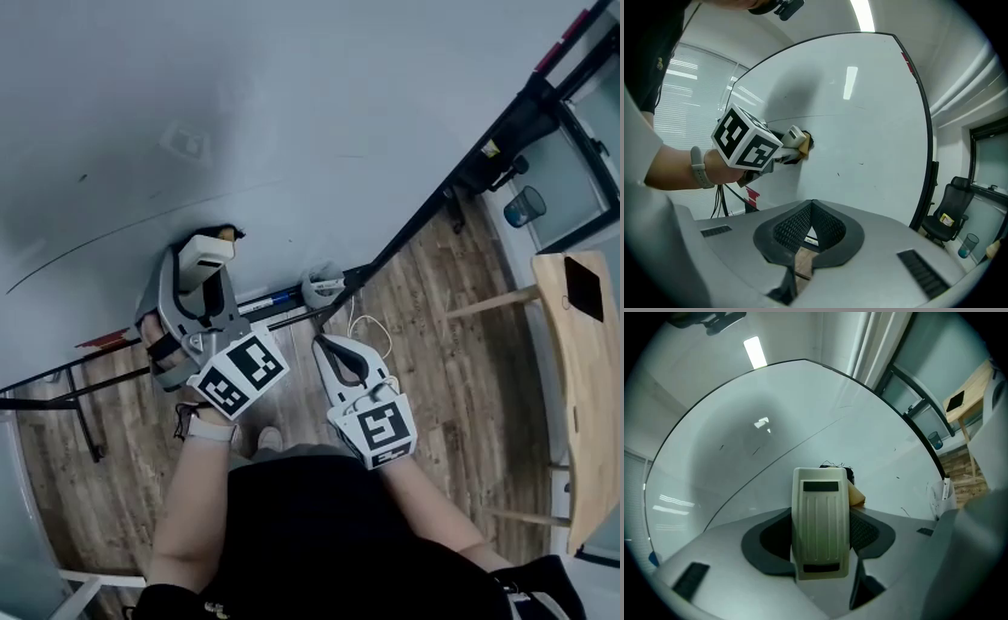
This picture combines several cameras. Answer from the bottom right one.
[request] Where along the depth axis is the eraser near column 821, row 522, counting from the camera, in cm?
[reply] 8.3
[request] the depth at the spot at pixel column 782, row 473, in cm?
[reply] 11.9
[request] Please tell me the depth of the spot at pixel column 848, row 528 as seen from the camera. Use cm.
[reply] 8.1
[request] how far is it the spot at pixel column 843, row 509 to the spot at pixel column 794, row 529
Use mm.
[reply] 55
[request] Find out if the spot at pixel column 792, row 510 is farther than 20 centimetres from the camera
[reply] No.
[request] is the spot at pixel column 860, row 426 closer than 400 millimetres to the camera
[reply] Yes.
